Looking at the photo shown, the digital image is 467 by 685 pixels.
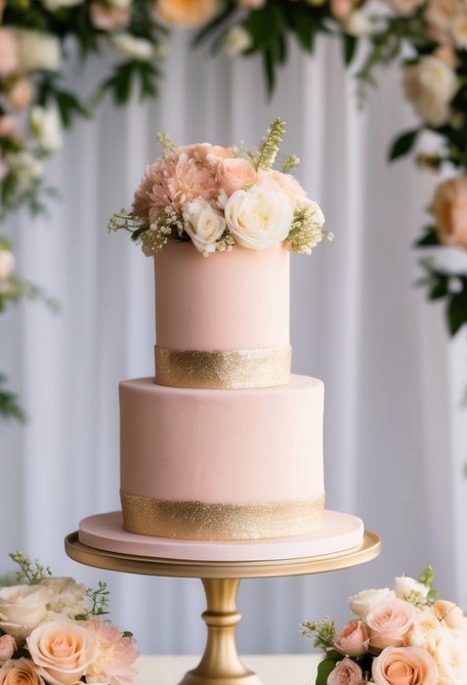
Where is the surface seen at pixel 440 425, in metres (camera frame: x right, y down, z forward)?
(0.57, 0.23, 4.24)

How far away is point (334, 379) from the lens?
4.22 m

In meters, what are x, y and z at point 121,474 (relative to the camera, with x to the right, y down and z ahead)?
(-0.18, 0.21, 2.47)

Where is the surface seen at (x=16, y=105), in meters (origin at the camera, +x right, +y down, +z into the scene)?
(-0.55, -0.60, 3.84)

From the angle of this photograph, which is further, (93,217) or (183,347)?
(93,217)

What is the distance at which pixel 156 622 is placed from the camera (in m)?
4.31

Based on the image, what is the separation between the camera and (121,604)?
430cm

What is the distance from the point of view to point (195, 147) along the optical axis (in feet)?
8.12

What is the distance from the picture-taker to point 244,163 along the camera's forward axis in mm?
2394

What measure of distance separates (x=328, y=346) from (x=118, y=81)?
0.93 meters

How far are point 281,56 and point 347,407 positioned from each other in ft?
3.27

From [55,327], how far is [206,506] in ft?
6.50

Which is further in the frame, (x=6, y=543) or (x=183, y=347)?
(x=6, y=543)

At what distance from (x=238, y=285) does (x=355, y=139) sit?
1.86m

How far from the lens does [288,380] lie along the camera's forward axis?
2.52 metres

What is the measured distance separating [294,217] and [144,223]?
0.80ft

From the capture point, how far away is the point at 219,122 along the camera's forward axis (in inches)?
166

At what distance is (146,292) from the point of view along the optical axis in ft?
14.0

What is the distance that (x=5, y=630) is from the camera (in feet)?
7.56

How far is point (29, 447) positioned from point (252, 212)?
2073 millimetres

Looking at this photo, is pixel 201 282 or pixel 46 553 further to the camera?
pixel 46 553
